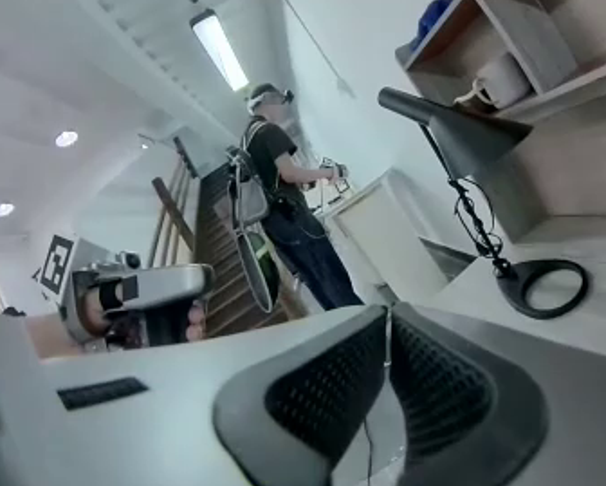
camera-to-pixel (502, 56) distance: 0.339 m.
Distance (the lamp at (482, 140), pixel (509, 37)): 0.184 m.
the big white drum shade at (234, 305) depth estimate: Not in frame.
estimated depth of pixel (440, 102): 0.555 m.
